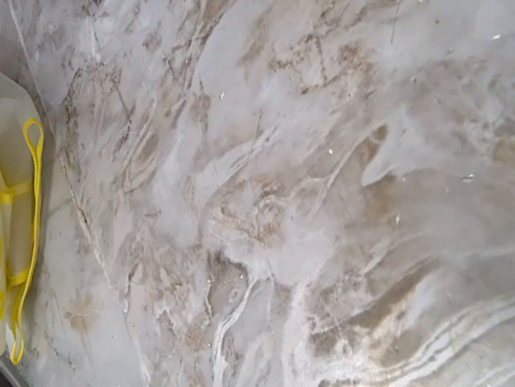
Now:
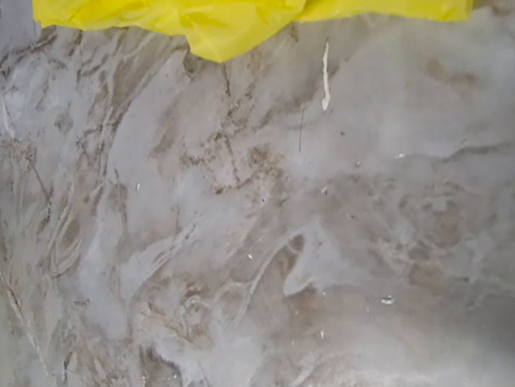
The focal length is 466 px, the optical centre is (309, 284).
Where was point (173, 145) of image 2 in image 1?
[262, 51]
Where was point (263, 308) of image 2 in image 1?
[339, 200]
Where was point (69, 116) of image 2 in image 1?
[158, 35]
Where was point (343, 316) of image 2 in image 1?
[421, 199]
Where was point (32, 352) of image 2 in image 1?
[96, 268]
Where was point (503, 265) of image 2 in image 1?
out of view
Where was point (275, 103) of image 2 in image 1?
out of view
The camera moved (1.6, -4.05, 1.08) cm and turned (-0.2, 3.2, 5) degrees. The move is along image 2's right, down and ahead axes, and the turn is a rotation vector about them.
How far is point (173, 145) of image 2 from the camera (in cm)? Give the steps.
In image 1: (262, 51)
Lens distortion: small, but non-square pixels can throw off triangulation
Depth ≈ 19.6 cm
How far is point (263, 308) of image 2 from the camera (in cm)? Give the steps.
In image 1: (339, 200)
Lens distortion: small, but non-square pixels can throw off triangulation
Depth ≈ 17.5 cm
